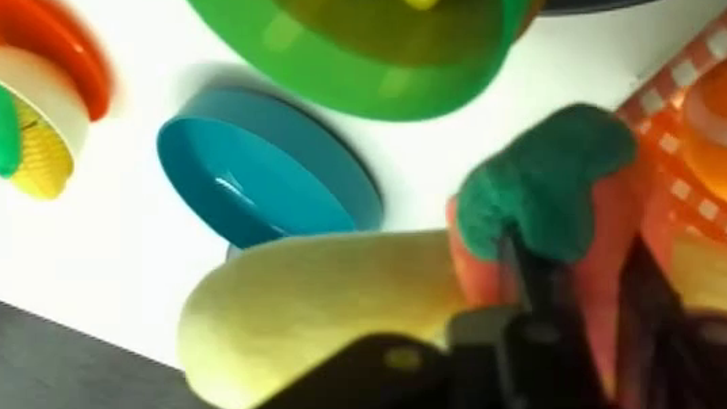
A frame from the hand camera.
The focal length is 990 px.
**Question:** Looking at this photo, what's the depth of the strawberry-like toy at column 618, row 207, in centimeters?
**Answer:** 16.0

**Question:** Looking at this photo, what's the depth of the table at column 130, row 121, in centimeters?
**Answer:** 52.1

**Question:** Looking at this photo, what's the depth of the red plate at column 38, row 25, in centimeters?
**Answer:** 48.5

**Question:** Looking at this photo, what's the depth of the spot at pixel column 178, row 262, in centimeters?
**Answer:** 61.8

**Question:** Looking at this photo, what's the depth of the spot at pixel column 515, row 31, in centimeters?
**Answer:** 17.1

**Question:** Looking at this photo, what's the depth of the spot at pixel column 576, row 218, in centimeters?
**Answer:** 15.7

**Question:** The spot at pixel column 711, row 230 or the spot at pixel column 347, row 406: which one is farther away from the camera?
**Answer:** spot at pixel column 711, row 230

